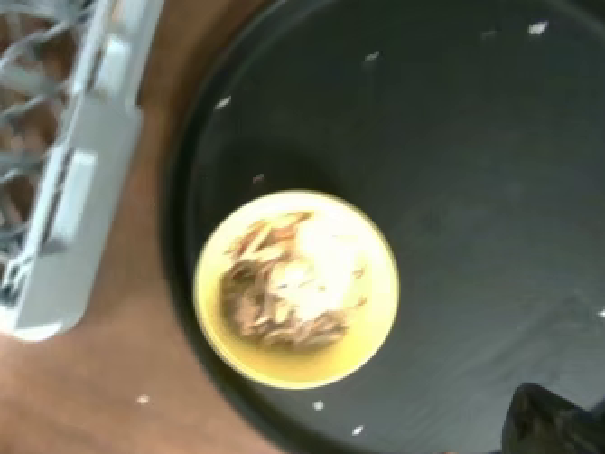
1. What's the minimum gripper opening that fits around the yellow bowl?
Just about 12.7 cm.
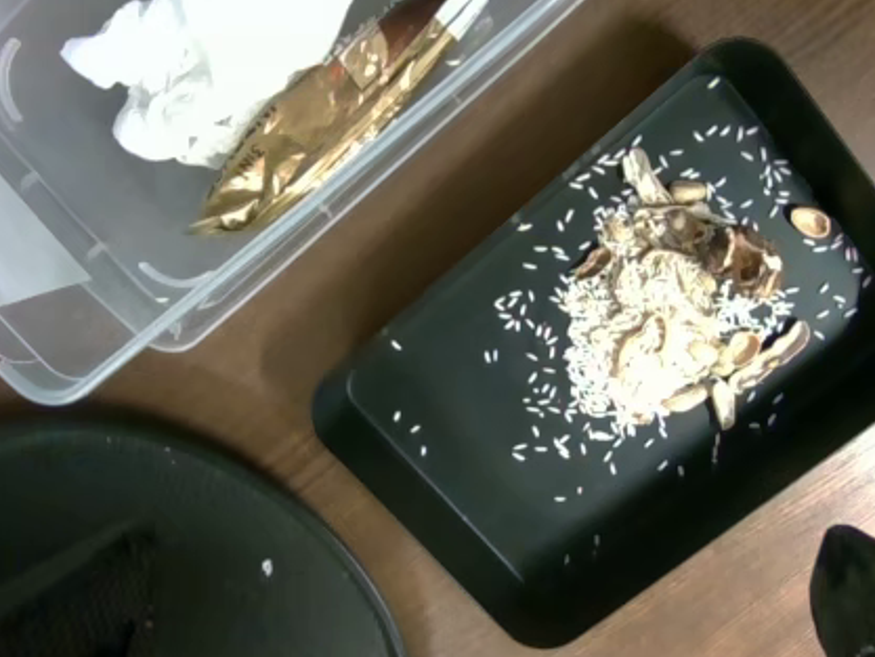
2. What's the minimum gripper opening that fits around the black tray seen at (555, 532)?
Just about 19.0 cm.
